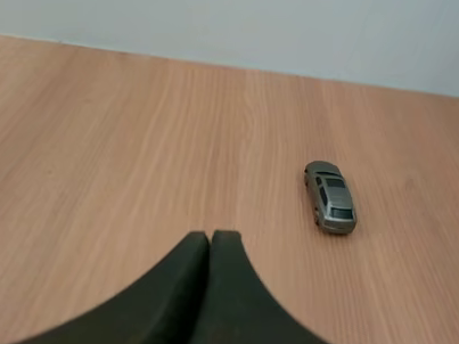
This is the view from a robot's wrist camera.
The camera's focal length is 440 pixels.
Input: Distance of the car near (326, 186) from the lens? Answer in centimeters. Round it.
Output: ~32 centimeters
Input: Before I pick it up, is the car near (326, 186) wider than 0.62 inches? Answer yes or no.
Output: Yes
